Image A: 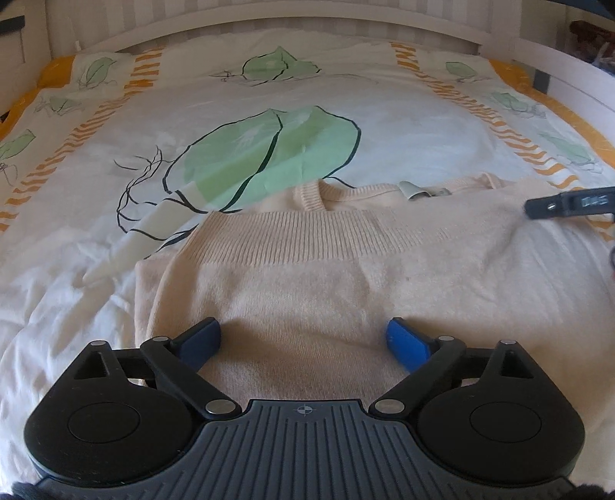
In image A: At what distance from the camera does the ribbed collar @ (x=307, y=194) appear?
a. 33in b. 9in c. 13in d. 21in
b
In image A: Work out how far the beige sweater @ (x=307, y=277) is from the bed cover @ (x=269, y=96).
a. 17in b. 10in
a
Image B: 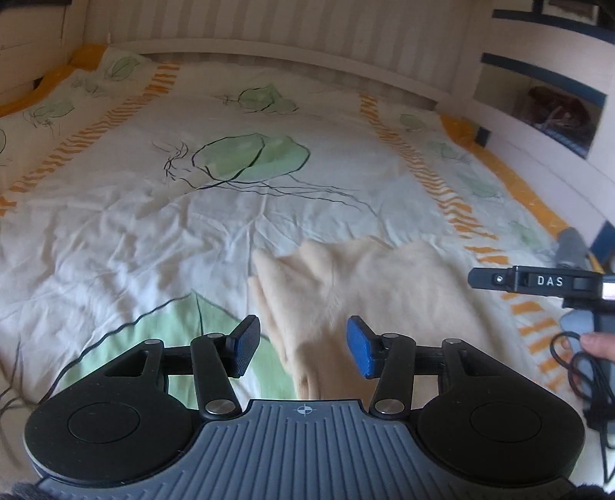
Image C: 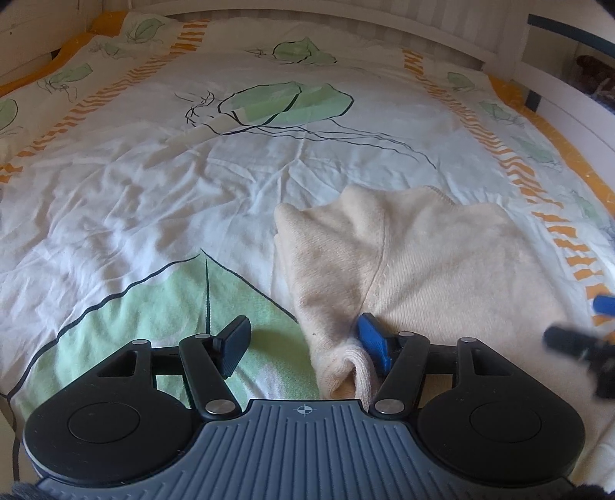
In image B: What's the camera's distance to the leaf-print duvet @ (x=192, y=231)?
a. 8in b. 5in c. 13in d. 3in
c
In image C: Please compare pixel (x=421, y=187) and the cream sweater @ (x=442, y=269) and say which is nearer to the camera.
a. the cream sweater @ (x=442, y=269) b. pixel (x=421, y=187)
a
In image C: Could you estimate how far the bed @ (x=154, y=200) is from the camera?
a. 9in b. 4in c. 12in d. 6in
a
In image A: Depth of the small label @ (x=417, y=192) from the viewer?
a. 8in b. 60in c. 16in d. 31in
a
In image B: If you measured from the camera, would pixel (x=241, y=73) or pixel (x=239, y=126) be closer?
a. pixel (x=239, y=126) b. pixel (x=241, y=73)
a
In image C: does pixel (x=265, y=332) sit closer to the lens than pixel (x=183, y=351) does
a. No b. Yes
a
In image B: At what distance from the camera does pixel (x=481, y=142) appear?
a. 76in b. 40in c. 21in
b
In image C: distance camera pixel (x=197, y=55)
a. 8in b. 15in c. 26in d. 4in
c
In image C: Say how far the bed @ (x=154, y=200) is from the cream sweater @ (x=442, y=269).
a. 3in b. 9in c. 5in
b
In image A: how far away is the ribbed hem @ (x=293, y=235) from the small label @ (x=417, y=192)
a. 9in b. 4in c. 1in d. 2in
b
